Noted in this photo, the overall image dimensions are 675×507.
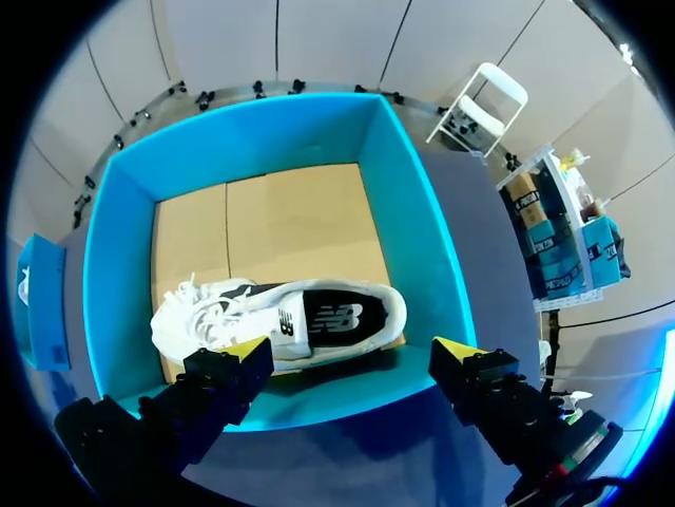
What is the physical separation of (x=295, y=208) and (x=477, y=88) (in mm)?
1971

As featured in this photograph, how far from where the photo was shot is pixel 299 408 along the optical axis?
0.434 feet

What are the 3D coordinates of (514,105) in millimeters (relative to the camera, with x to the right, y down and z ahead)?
(1417, -1356, 1193)

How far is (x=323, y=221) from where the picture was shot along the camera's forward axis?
30.3 centimetres

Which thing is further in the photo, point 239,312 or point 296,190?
point 296,190

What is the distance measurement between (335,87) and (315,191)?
173.6cm

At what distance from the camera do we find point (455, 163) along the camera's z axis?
15.58 inches

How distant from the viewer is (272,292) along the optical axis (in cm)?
17.5

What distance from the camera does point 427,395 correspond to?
0.267 metres

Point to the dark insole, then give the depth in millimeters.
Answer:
(338, 318), 231 millimeters

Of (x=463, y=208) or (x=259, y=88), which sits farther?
(x=259, y=88)

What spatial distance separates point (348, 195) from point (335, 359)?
0.754ft

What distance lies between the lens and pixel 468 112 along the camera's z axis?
3.631 feet

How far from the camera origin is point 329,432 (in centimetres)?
23.1

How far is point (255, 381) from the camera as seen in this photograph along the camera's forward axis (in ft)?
0.284

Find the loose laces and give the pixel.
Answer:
(201, 301)

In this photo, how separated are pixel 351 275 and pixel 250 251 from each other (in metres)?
0.139

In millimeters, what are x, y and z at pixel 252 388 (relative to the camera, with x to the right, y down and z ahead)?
(-46, 59, 83)

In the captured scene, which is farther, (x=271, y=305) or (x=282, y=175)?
(x=282, y=175)
